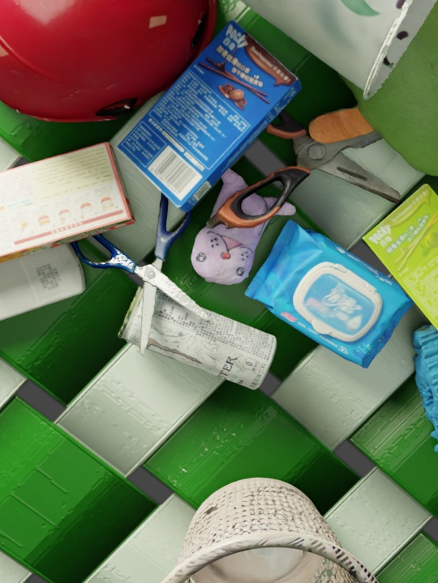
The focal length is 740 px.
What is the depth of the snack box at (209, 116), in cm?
67.2
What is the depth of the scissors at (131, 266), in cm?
69.9
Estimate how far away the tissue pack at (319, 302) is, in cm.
74.4
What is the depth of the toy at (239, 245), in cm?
72.4
